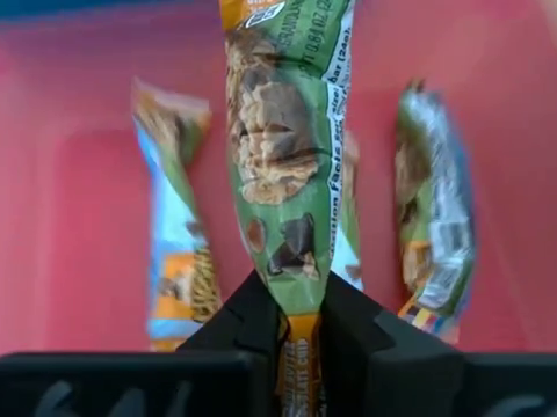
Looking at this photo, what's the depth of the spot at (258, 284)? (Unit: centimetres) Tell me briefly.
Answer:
The camera is 8.5 centimeters from the spot at (258, 284).
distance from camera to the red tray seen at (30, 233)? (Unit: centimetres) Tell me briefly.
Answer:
About 20.3 centimeters from the camera.
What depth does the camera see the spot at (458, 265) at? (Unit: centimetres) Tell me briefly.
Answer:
The camera is 16.8 centimeters from the spot at (458, 265).
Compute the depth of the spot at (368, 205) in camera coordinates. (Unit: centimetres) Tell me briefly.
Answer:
The camera is 21.3 centimeters from the spot at (368, 205).
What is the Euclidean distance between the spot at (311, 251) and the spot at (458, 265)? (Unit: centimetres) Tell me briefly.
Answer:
Around 11.5 centimeters, point to point.
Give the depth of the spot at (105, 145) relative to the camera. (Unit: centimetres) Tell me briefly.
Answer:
Estimated at 22.4 centimeters.
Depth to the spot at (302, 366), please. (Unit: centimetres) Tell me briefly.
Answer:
That's 7.5 centimeters.
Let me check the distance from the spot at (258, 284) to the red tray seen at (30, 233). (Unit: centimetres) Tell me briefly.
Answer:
Estimated: 18.1 centimeters.
